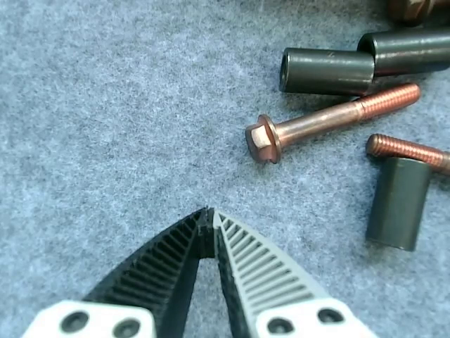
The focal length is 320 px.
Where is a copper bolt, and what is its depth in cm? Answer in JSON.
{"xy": [331, 123], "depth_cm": 12.5}
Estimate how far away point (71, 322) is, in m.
0.071
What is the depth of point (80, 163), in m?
0.132
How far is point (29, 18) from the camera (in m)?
0.138
